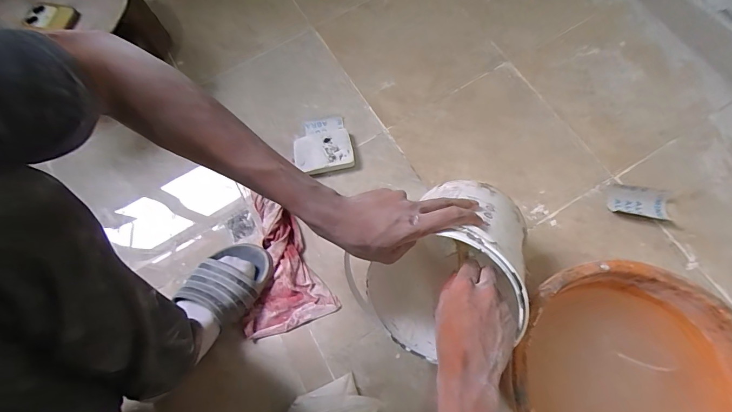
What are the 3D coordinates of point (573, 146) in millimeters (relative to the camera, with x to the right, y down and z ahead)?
(382, -109, 644)

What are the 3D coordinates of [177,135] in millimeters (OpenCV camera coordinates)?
(-170, -63, 314)

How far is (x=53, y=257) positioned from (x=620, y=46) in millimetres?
919

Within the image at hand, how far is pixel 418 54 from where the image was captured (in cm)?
71.1

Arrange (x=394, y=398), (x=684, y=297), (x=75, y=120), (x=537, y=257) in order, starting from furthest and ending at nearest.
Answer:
1. (x=537, y=257)
2. (x=394, y=398)
3. (x=684, y=297)
4. (x=75, y=120)

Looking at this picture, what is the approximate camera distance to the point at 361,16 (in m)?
0.76

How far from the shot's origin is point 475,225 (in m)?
0.37

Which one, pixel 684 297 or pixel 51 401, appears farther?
pixel 684 297

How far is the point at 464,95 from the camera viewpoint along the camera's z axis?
687 mm

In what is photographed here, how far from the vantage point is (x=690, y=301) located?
40.0cm

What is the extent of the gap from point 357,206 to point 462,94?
1.428ft

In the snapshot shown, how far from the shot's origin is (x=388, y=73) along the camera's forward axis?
704 millimetres

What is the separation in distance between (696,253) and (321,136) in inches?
26.48

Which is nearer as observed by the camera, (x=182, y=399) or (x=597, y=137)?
(x=182, y=399)

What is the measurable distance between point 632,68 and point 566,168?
0.854 ft

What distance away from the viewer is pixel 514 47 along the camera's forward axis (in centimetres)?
71.0

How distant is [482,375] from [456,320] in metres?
0.05

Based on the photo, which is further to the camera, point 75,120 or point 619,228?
point 619,228

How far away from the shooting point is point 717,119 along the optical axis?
0.64m

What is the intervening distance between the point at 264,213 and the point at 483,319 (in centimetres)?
41.9

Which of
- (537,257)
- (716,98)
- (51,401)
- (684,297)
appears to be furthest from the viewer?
(716,98)

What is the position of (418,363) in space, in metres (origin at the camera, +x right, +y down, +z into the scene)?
(0.082, 0.247, 0.549)

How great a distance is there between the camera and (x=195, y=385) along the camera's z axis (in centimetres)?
55.7
